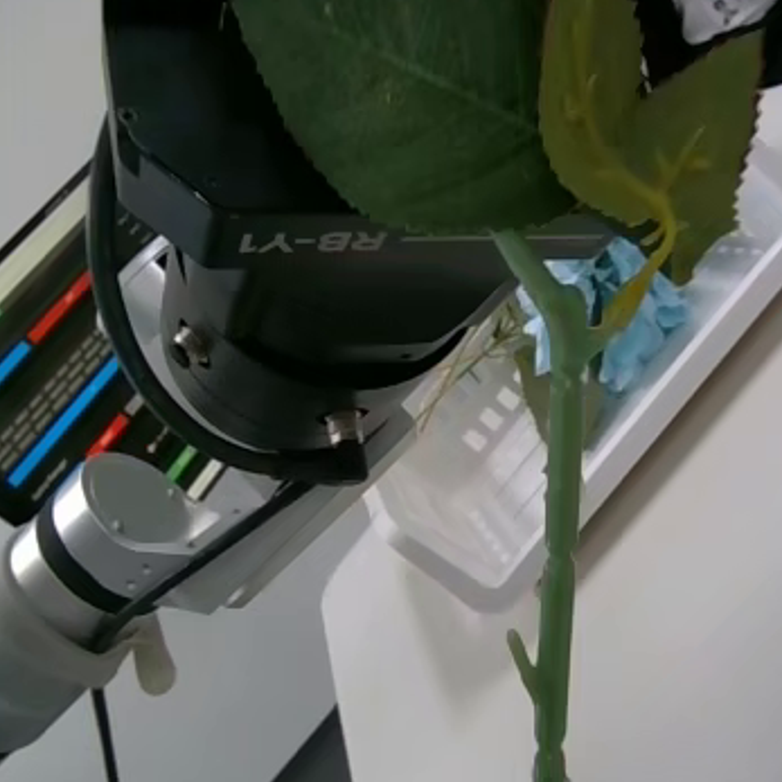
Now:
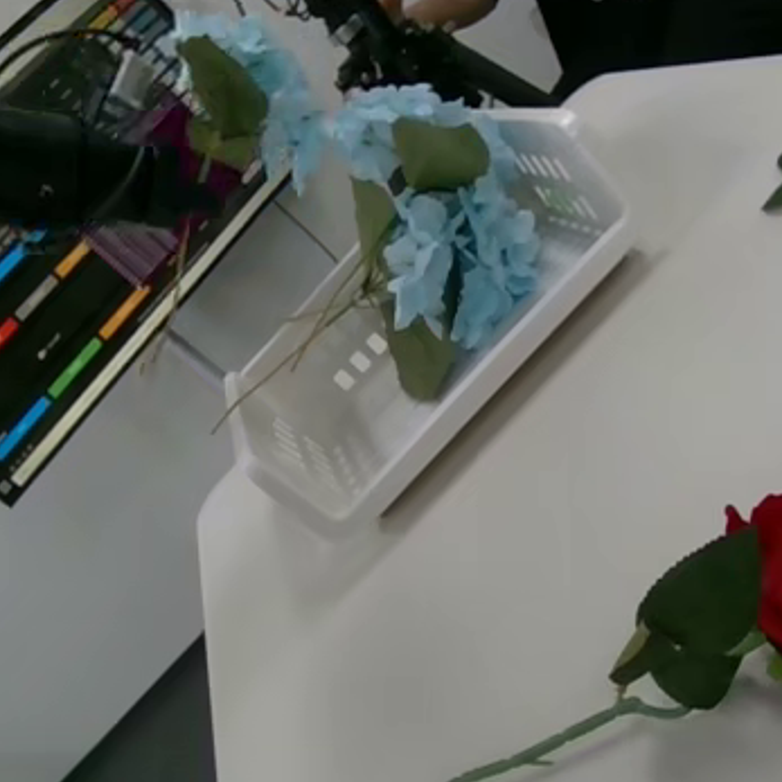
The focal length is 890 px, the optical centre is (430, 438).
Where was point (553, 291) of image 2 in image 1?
[716, 318]
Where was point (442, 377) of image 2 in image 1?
[592, 425]
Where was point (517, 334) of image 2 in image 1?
[682, 366]
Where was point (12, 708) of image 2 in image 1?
out of view
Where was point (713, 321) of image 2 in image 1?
out of view
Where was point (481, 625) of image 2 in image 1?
[688, 702]
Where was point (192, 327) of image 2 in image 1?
hidden
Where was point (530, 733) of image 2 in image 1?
out of view
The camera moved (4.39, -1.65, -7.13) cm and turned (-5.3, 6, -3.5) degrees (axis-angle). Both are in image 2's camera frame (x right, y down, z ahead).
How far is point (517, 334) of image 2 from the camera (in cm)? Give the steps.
Same point in image 1: (682, 366)
Lens distortion: small
With the camera's turn undone = (682, 366) rotated by (5.3, -6, 3.5) degrees = (592, 298)
Shift in x = 592 - 517 = 75 px
Pixels from centre = 592 - 430 = 162 px
Depth = (focal length * move right - pixels from centre * move ahead) / shift = (890 * 4.39 - 162 * (-7.13)) / 75 = (3907.1 - (-1155.06)) / 75 = 5062.16 / 75 = 67.5 cm
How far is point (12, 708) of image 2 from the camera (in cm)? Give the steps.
Same point in image 1: out of view, so can't triangulate
Depth ~ 265.1 cm
